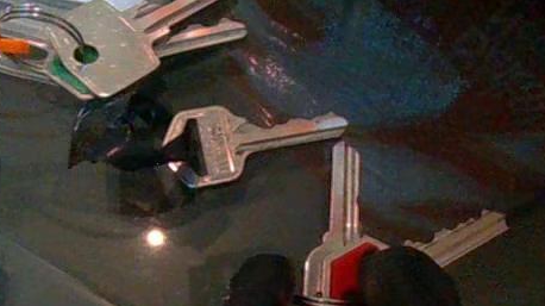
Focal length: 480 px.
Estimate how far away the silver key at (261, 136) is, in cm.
11.9
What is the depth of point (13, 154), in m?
0.12
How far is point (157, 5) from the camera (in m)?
0.12
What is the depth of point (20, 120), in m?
0.12
